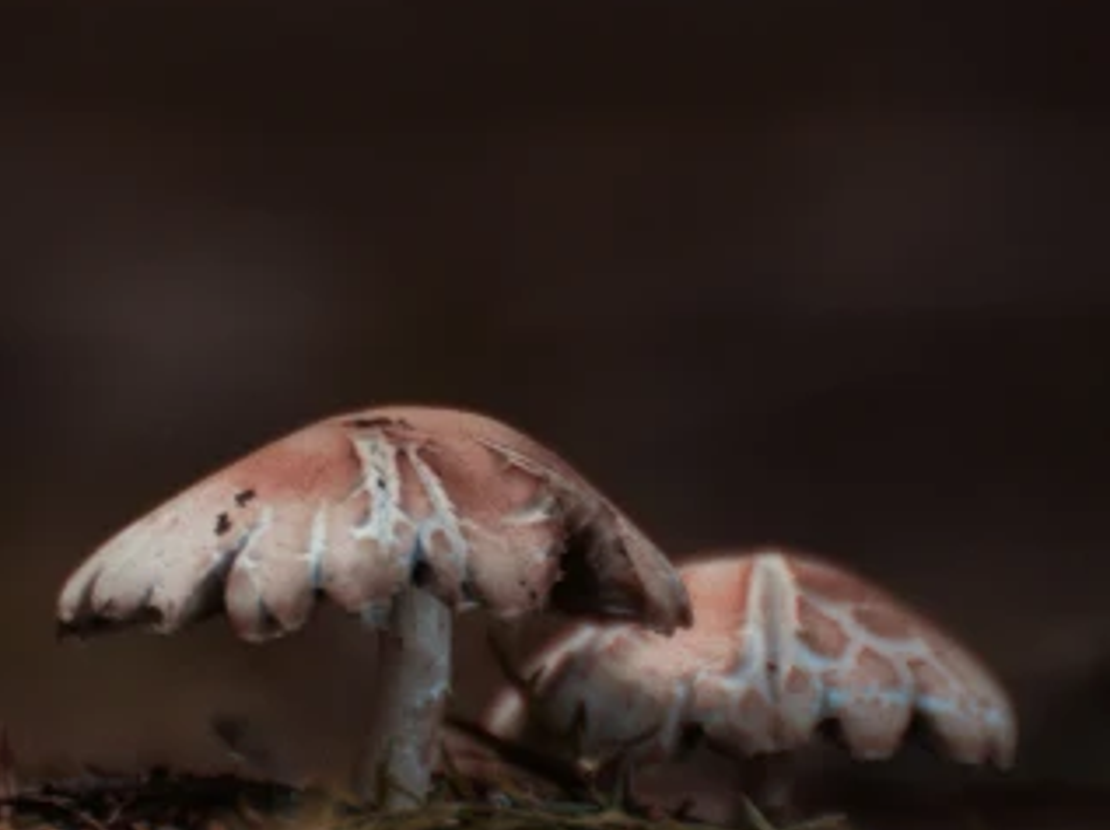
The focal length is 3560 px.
(1) Can you tell how far the mushroom stem at pixel (x=411, y=695) is from the camera? No need to be exact.
Solution: 30 cm
(2) How far away from the viewer does the mushroom cap at pixel (x=376, y=534) sit? No need to be exact.
Solution: 27 cm
(3) How far away from the viewer does the surface at (x=842, y=653) sit? No need to be exact.
Solution: 32 cm
(4) Check: the second mushroom at pixel (x=765, y=670) nearer than 20 cm to camera?
Solution: nope
(5) How far away from the viewer does the surface at (x=313, y=502) sit? No need to be exact.
Solution: 28 cm
